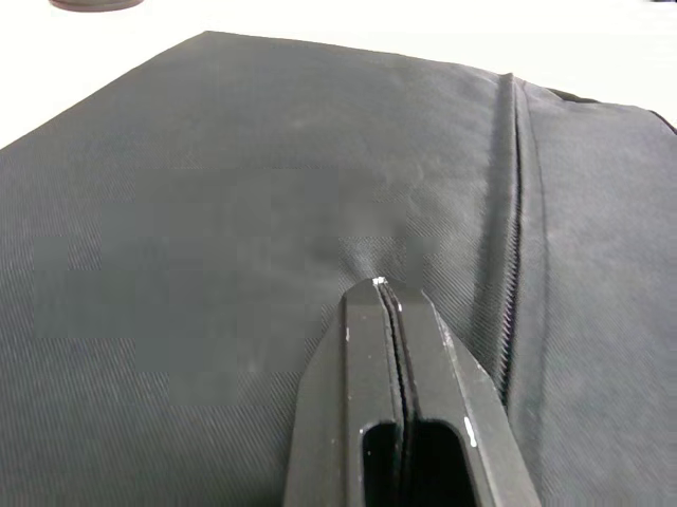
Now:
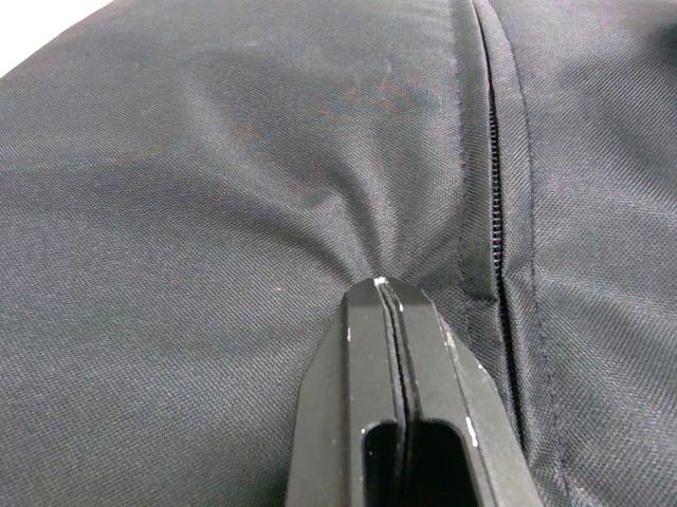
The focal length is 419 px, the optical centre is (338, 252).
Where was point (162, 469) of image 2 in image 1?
out of view
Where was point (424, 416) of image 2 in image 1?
on the gripper
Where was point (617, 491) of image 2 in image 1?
out of view
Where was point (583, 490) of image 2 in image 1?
out of view
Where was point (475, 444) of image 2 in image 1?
on the gripper
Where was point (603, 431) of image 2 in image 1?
out of view
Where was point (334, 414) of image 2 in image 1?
on the gripper
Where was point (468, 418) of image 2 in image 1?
on the gripper
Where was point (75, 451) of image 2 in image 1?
out of view
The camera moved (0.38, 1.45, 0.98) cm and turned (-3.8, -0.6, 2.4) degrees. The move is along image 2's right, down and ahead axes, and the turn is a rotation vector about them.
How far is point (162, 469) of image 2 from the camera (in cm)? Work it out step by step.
Same point in image 1: out of view, so can't triangulate
Depth by eye ~ 7.6 cm
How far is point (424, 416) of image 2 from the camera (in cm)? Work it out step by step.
Same point in image 1: it moves with the camera, so can't triangulate
Depth by eye ~ 5.8 cm
